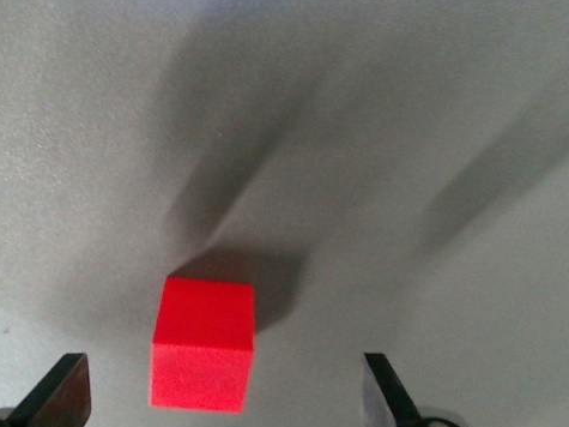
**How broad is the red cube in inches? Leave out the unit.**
1.3

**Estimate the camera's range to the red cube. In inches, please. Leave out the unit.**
6.2

